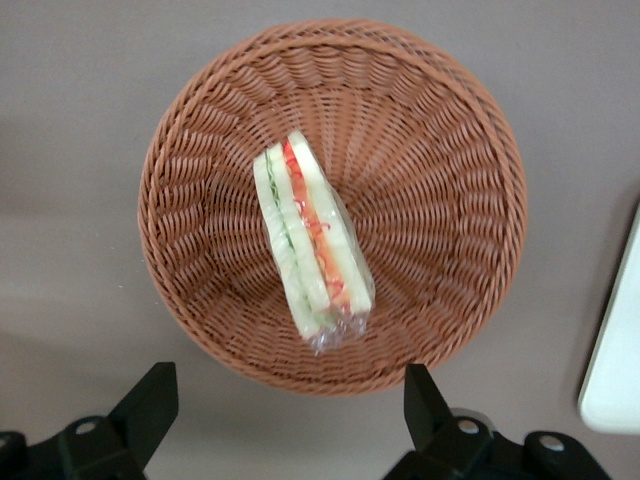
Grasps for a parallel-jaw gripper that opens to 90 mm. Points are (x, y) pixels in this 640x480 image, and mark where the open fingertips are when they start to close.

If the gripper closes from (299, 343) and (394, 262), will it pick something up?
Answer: Yes

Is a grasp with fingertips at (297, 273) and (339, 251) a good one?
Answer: No

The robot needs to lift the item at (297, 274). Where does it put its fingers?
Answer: [[269, 283], [369, 240]]

